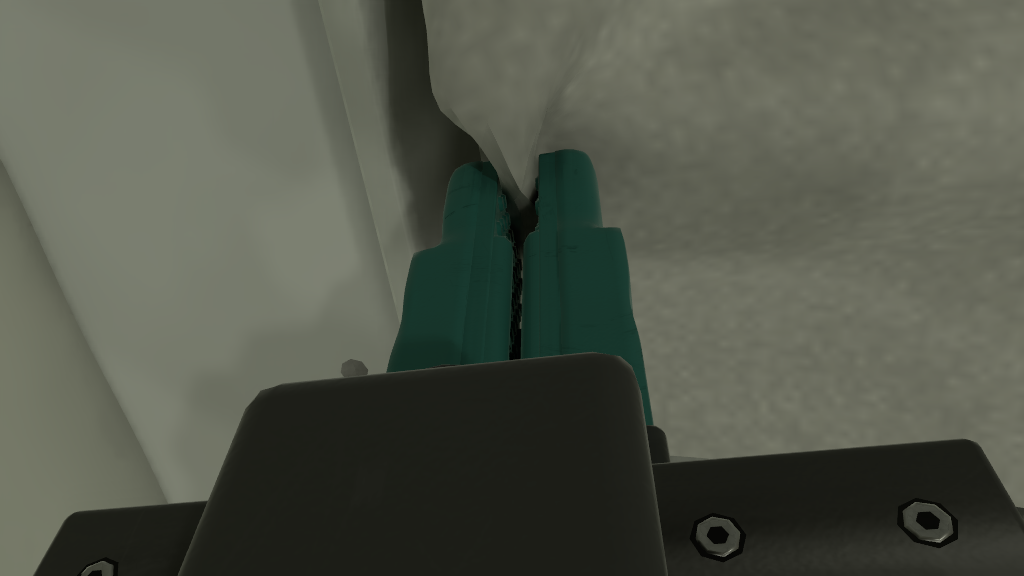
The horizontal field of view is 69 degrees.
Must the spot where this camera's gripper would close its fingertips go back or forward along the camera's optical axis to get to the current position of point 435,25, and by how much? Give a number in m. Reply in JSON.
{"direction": "back", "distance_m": 0.020}

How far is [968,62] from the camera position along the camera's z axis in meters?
0.14

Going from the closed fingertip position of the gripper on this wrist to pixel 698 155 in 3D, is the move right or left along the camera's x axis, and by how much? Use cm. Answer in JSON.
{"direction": "right", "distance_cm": 3.5}

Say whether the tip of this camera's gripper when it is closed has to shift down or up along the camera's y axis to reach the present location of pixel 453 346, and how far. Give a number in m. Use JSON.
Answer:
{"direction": "down", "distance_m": 0.024}

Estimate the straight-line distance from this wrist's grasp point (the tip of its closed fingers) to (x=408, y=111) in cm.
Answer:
5.3

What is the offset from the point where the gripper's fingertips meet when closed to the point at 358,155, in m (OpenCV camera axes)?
(-0.044, -0.018, 0.035)

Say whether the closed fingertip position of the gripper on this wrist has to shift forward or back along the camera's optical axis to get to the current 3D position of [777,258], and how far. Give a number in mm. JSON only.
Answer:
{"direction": "forward", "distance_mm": 26}

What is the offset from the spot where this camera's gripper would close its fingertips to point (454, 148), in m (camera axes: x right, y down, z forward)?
(-0.020, -0.023, 0.048)

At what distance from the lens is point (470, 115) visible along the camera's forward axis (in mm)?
134

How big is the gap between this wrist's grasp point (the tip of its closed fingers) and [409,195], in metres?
0.05

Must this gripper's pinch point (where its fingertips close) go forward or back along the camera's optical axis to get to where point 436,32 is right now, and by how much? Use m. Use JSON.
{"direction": "back", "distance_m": 0.020}

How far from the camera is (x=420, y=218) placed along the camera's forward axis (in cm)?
19.9

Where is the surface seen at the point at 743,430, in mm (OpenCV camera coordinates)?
(68, 42, 216)

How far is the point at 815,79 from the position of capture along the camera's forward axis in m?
0.15

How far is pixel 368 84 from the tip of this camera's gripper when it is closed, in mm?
57

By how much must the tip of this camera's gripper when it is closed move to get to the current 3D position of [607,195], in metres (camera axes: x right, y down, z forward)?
(0.017, -0.004, 0.004)

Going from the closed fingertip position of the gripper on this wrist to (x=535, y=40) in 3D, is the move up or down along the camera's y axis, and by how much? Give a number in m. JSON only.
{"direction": "up", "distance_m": 0.027}

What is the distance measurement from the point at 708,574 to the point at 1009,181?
0.13 meters

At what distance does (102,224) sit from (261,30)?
4.42 inches

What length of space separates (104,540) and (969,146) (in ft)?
0.53
